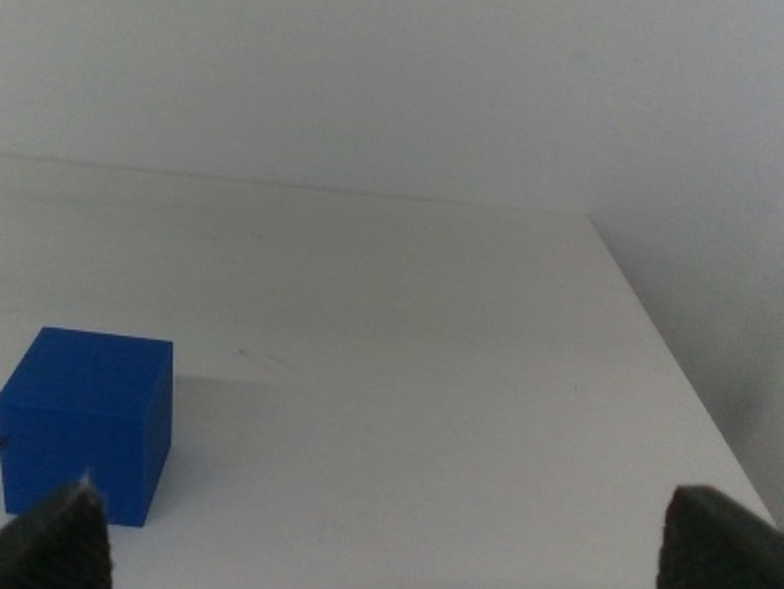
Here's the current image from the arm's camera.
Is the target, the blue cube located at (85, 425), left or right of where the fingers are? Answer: left
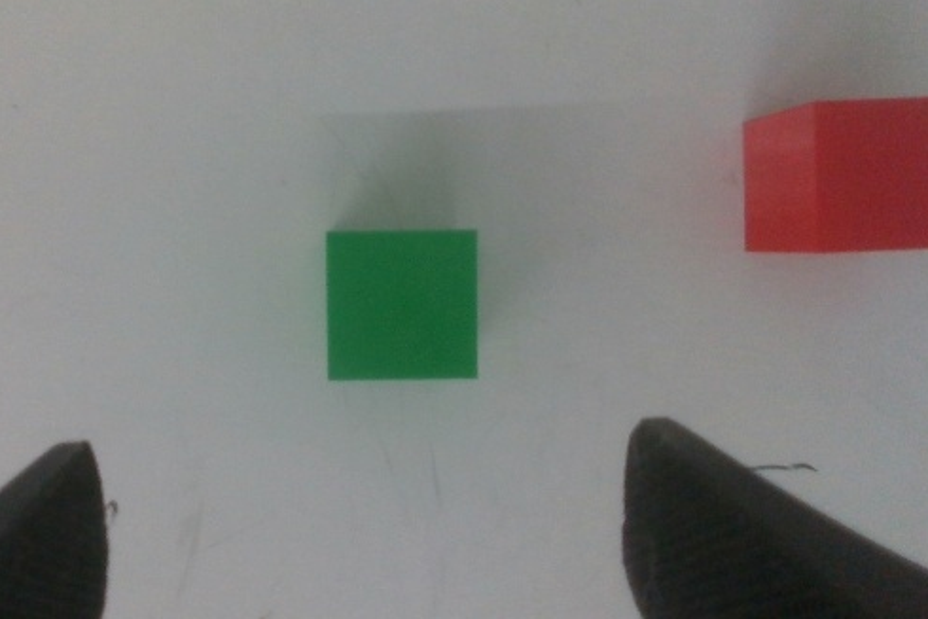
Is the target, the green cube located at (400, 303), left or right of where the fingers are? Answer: right
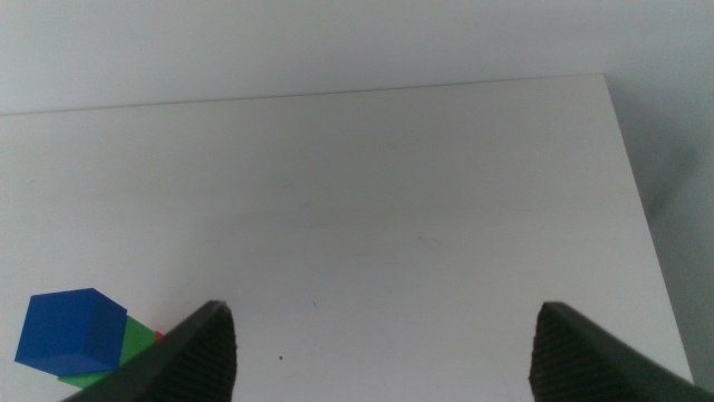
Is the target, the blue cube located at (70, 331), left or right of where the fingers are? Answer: left
